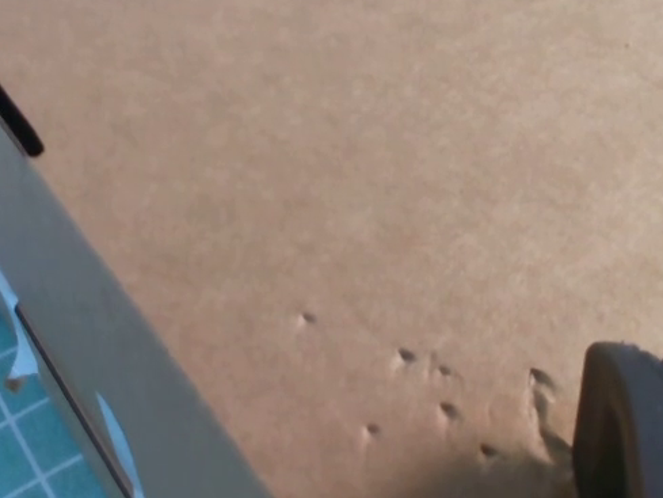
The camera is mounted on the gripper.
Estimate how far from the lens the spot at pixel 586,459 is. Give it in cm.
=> ~11.3 cm.
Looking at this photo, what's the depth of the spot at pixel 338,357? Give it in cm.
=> ~13.0 cm.
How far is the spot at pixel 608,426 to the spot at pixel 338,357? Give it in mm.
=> ~44 mm.
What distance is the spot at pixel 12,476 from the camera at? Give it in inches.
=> ~15.5 in.
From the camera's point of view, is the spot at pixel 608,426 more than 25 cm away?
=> No.
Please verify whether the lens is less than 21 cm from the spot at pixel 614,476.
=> Yes.
